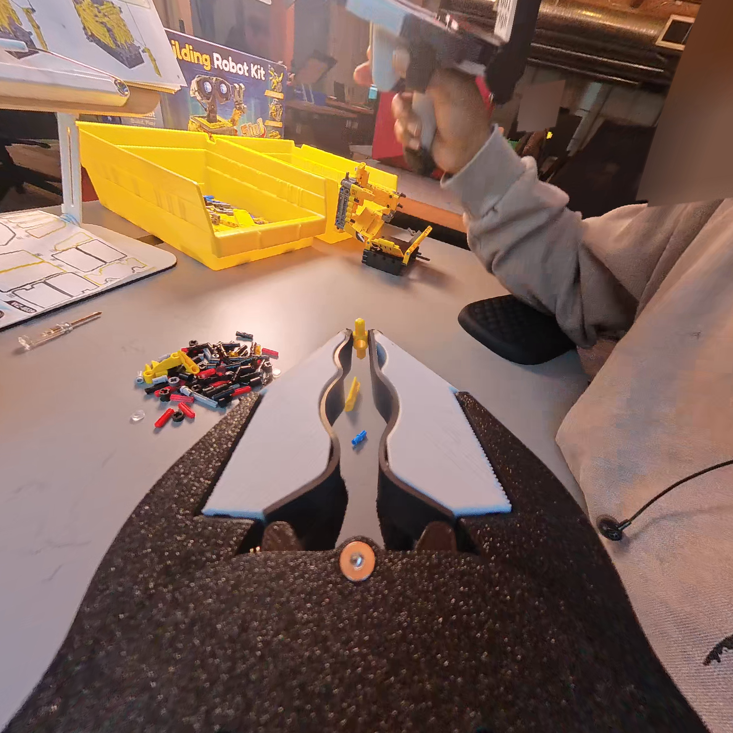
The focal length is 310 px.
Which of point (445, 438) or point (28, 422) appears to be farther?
point (28, 422)

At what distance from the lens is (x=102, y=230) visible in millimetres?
405

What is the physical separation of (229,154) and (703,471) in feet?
2.327

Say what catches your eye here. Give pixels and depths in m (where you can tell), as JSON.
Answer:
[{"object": "printed kit box", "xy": [234, 91], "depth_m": 0.556}, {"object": "clear-handled screwdriver", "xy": [59, 330]}, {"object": "small blue pin", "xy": [359, 438], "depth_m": 0.238}, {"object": "grey worktop", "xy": [277, 301], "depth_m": 0.371}, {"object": "printed sheet", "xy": [59, 262], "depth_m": 0.317}]

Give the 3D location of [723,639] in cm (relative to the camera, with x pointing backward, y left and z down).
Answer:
(-13.8, -16.0, 12.2)

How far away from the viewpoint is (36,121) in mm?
1376

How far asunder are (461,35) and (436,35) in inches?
0.95

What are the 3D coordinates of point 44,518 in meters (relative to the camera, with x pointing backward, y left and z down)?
(-0.163, 0.171, 0.081)

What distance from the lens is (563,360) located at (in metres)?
0.403

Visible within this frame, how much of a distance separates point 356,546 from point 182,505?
0.038 metres

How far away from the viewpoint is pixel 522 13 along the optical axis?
27.5 centimetres

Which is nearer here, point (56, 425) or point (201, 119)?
point (56, 425)

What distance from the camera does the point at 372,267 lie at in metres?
0.507

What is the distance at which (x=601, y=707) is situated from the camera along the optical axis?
0.038m

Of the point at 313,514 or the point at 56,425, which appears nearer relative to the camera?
the point at 313,514

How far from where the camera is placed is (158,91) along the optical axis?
33.4 centimetres

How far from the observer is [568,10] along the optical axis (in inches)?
169.48

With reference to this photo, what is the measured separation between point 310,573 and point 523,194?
1.328 ft
